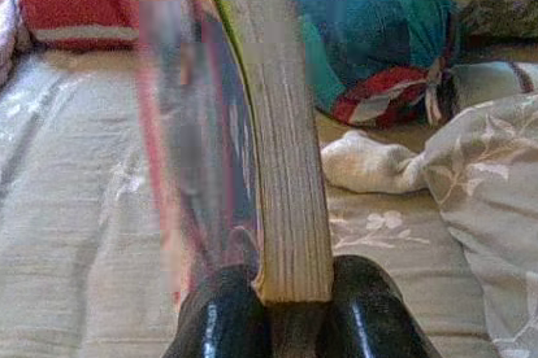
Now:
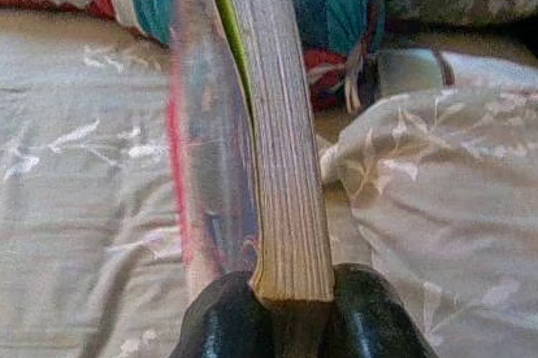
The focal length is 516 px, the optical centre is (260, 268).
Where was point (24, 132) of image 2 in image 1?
[128, 156]
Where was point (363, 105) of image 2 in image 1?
[443, 116]
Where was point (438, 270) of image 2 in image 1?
out of view
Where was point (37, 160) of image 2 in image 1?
[142, 180]
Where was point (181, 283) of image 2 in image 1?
hidden
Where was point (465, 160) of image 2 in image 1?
out of view
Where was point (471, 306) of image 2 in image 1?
out of view
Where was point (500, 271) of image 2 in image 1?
out of view
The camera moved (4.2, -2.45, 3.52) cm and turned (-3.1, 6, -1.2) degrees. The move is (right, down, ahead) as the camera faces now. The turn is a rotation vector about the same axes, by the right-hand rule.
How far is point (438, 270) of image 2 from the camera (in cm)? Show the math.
In image 1: out of view, so can't triangulate
Estimated depth ≈ 37.2 cm
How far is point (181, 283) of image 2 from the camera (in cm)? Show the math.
In image 1: hidden, so can't triangulate
Estimated depth ≈ 46.4 cm
